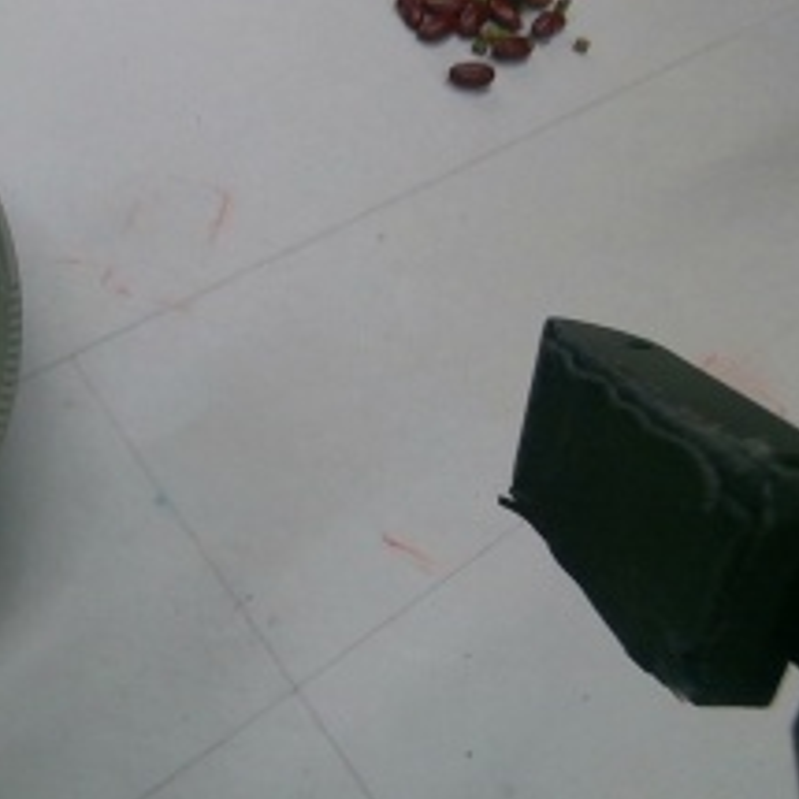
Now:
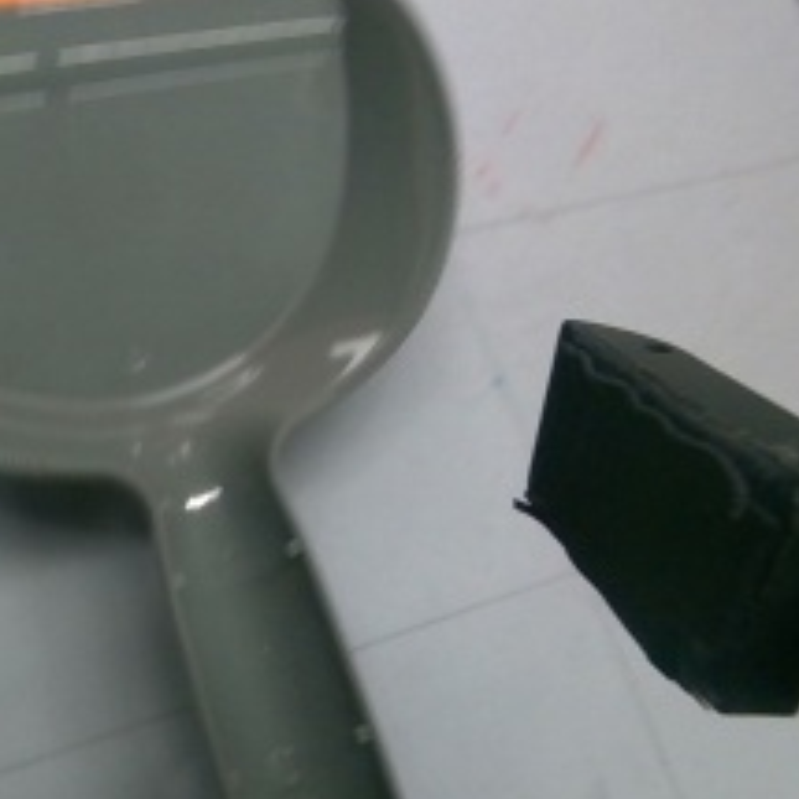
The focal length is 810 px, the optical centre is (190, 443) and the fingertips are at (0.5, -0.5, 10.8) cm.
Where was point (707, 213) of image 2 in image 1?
[357, 257]
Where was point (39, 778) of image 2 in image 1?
out of view
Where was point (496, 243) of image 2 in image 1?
[135, 347]
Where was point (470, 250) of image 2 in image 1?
[106, 362]
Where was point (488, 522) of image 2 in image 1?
[178, 667]
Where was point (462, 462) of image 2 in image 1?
[134, 606]
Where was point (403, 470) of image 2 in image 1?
[65, 635]
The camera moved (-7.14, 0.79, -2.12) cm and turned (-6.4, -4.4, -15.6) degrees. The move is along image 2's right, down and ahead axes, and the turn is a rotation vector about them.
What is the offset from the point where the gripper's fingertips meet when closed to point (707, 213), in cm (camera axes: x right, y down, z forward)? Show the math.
Match in image 1: (357, 257)
Lens distortion: small
Without the rotation = (357, 257) rotated by (6.4, 4.4, 15.6) degrees = (488, 219)
Parallax in x = 488 - 707 = -219 px
Pixels from centre = 488 - 190 = 298 px
Depth = (focal length × move right - pixels from centre × move ahead) / parallax = (810 × (-7.14) - 298 × (-2.12)) / (-219) = (-5783.4 - (-631.76)) / (-219) = -5151.64 / (-219) = 23.5 cm
Right of the camera ≈ 15.2 cm
Down from the camera ≈ -6.7 cm
Offset = (right, down, depth) - fingertips = (15.2, -6.7, 23.5) - (0.5, -0.5, 10.8) = (14.7, -6.2, 12.7) cm
If I closed now, would that point be between the fingertips? no
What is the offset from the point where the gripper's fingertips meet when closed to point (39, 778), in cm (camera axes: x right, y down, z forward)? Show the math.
Match in image 1: out of view, so can't triangulate
Depth by eye ≈ 16.2 cm
Right of the camera = (x - centre x) × depth / focal length = (39 - 190) × 16.2 / 810 = -3.0 cm
Down from the camera = (y - centre y) × depth / focal length = (778 - 443) × 16.2 / 810 = 6.7 cm
Offset = (right, down, depth) - fingertips = (-3.0, 6.7, 16.2) - (0.5, -0.5, 10.8) = (-3.5, 7.2, 5.4) cm
If I closed now, would that point be between the fingertips? no
